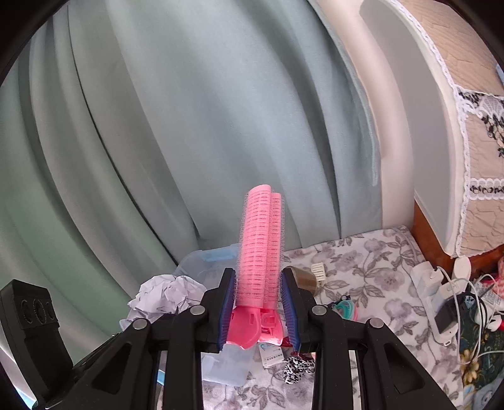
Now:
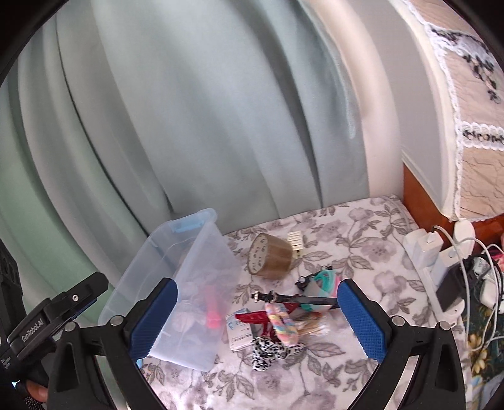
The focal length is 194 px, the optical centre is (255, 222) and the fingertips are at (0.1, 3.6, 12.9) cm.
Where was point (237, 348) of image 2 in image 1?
[269, 366]
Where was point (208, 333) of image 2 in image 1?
[239, 353]
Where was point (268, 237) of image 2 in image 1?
[296, 270]
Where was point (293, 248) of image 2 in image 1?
[317, 279]
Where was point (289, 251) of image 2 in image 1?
[313, 282]
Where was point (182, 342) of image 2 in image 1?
[215, 362]
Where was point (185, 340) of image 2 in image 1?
[218, 359]
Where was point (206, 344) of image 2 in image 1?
[238, 362]
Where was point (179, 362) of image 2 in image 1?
[212, 379]
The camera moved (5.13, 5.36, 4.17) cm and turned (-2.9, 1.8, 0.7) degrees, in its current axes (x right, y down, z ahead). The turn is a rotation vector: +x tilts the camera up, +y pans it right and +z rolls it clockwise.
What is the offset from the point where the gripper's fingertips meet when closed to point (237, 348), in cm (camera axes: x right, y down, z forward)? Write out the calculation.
Match in image 1: (269, 366)
Lens distortion: too large to triangulate
Depth ~ 27.6 cm
Right of the camera ~ -3.0 cm
Down from the camera ~ 21.3 cm
Offset = (right, down, depth) - fingertips = (-3.0, 21.3, 27.6) - (0.1, 3.6, 12.9) = (-3.1, 17.7, 14.7) cm
Between the fingers? no
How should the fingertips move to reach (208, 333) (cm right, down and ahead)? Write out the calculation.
Match in image 1: (239, 353)
Lens distortion: too large to triangulate
Depth ~ 29.0 cm
Right of the camera ~ -8.2 cm
Down from the camera ~ 19.2 cm
Offset = (right, down, depth) - fingertips = (-8.2, 19.2, 29.0) - (0.1, 3.6, 12.9) = (-8.3, 15.6, 16.1) cm
Between the fingers? no
